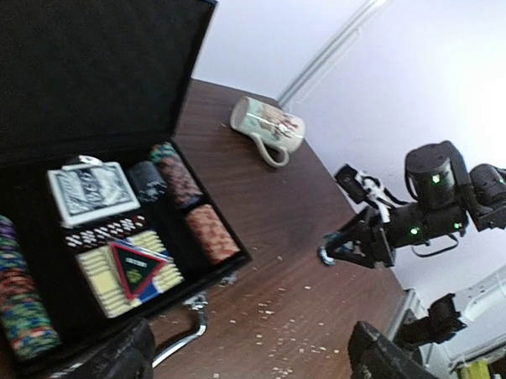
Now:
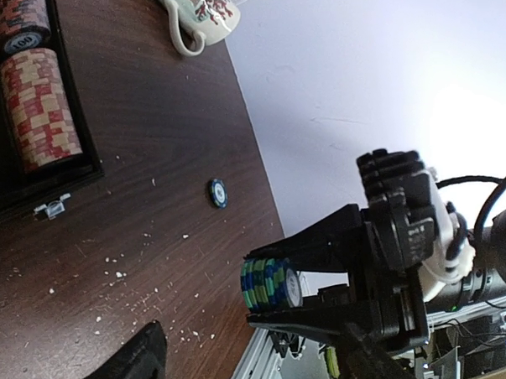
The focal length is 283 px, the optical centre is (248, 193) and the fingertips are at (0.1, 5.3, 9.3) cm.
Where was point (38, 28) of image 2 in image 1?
[197, 194]
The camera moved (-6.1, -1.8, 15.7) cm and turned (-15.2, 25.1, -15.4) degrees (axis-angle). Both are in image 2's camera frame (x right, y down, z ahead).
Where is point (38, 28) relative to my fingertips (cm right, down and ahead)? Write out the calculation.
Match in image 1: (197, 194)
Lens distortion: too large to triangulate
Estimated depth ≈ 11.7 cm
Right of the camera ≈ -12.7 cm
Down from the camera ≈ -10.0 cm
Offset = (right, down, depth) - fingertips = (-12.7, -10.0, 11.7) - (0.1, 5.3, 9.3) = (-12.8, -15.3, 2.4) cm
Between the fingers? no
